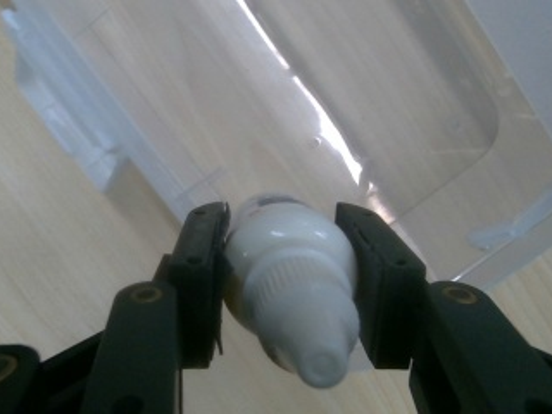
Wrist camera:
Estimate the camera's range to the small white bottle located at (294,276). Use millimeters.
About 72mm

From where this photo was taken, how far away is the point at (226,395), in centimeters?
About 26.1cm

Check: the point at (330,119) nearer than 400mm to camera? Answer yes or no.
Yes

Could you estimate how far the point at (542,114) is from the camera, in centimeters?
About 25.8cm

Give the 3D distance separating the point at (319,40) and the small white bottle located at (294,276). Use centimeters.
About 20.2cm

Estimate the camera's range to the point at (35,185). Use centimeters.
About 22.7cm

